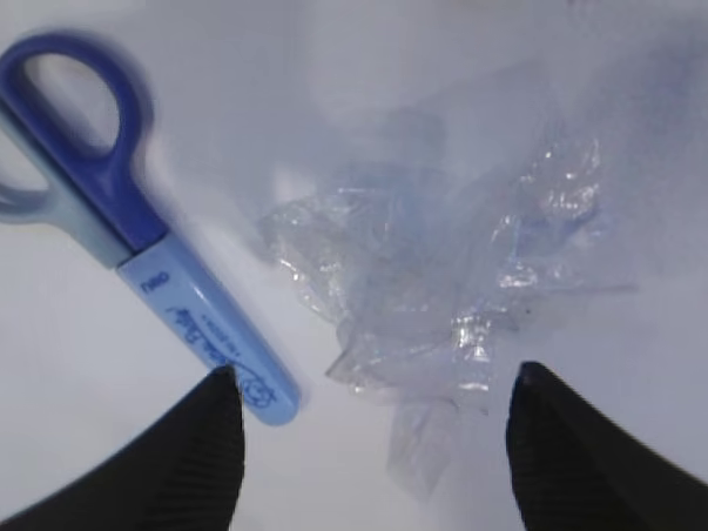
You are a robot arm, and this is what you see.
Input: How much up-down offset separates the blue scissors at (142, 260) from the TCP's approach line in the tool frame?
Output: 0.9 centimeters up
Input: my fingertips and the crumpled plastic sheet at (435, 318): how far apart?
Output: ~5.5 centimeters
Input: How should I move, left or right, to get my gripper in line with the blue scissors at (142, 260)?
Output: left
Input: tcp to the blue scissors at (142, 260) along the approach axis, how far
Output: ~4.3 centimeters
